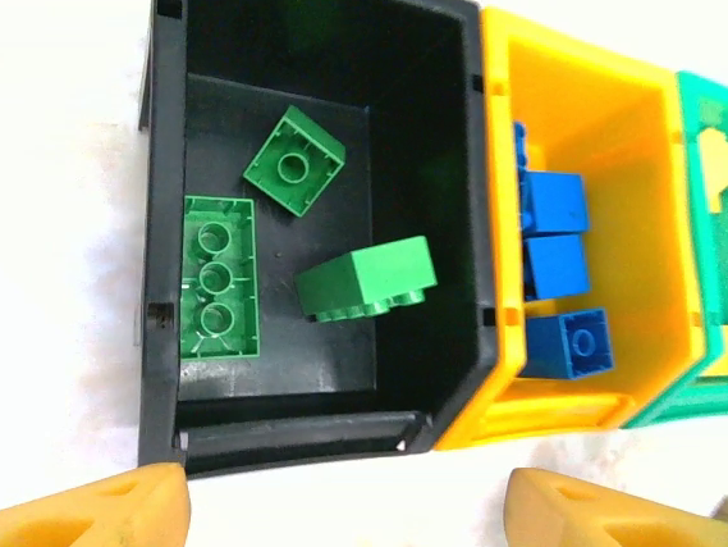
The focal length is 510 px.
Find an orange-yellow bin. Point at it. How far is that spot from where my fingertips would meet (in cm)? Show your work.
Where the fingertips would meet: at (347, 491), depth ≈ 9.4 cm
Orange-yellow bin: at (600, 112), depth ≈ 26.2 cm
Ahead = object depth - fingertip depth = 26.2 - 9.4 = 16.8 cm
Right of the fingertips ≈ 13.4 cm
Down from the fingertips ≈ -13.7 cm
Straight-line distance = √(ahead² + right² + down²) = √(16.8² + 13.4² + (-13.7)²) = 25.5 cm
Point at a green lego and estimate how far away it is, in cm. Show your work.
Location: (370, 281)
Edges: (358, 250), (374, 316)
Size in pixels = √((374 - 358)² + (316 - 250)²) = 68 px
True size ≈ 2.5 cm
Depth = focal length · true size / size in pixels = 510 · 2.5 / 68 = 18.8 cm
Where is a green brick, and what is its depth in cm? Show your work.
Location: (219, 272)
Edges: (220, 199), (220, 358)
Size in pixels = 358 - 199 = 159 px
True size ≈ 6.4 cm
Depth = focal length · true size / size in pixels = 510 · 6.4 / 159 = 20.5 cm
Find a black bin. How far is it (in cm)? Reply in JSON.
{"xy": [384, 69], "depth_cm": 22.4}
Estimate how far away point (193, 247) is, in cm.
20.2
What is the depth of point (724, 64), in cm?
40.8
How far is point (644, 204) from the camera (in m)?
0.250
